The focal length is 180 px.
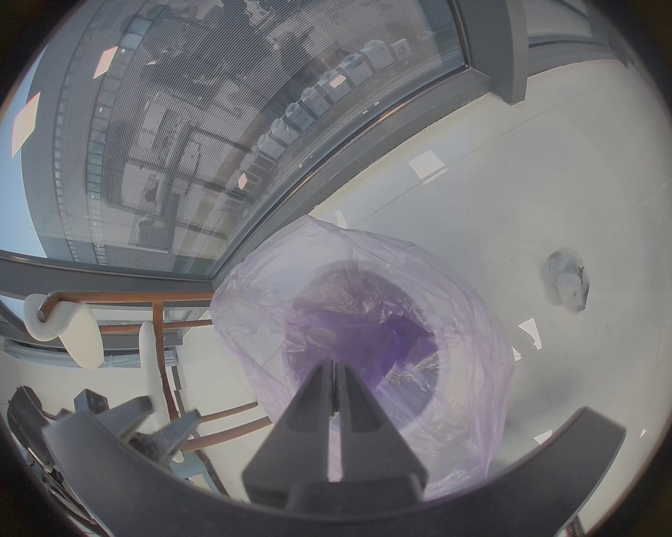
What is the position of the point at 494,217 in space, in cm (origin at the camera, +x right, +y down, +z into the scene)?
(32.8, -10.8, 29.0)

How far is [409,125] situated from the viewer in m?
0.363

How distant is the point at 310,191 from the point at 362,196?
159 millimetres

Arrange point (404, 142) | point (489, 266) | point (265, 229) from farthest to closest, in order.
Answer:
1. point (265, 229)
2. point (404, 142)
3. point (489, 266)

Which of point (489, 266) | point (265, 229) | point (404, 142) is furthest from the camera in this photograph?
point (265, 229)

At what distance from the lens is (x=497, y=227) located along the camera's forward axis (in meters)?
0.286

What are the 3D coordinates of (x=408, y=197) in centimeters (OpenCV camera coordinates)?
(17.7, -17.3, 39.5)

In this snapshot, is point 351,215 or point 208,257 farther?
point 208,257

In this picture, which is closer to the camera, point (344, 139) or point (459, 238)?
point (459, 238)

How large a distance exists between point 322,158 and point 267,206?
255 millimetres

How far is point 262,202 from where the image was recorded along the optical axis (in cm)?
59.4

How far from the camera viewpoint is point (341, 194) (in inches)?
19.69

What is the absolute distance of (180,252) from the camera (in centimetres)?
63.0

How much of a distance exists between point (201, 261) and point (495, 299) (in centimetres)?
106.0

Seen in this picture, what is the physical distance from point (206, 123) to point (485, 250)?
67.3 centimetres

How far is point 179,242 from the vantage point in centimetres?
58.8

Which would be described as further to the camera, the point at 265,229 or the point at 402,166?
the point at 265,229

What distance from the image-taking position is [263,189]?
54.9 centimetres

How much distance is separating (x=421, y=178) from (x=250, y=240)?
0.625m

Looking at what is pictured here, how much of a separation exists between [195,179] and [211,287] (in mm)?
633

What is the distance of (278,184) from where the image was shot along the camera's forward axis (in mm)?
546

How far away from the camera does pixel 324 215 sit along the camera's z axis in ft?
1.743

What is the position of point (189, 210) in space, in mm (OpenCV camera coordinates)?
(-488, -200, 490)
